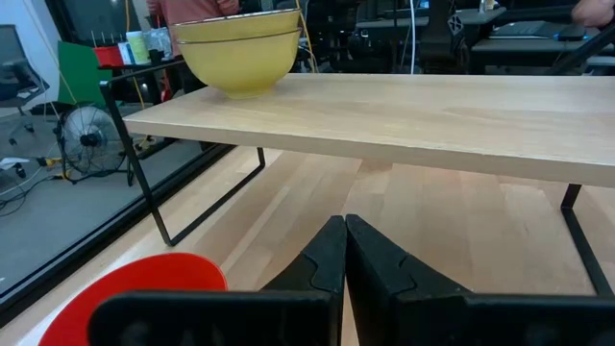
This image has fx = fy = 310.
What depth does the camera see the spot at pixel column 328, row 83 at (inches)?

13.1

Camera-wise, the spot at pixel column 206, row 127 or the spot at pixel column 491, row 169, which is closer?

spot at pixel column 491, row 169

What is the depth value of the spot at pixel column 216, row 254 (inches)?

13.3

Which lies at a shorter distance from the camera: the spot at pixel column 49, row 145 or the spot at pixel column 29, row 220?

spot at pixel column 29, row 220

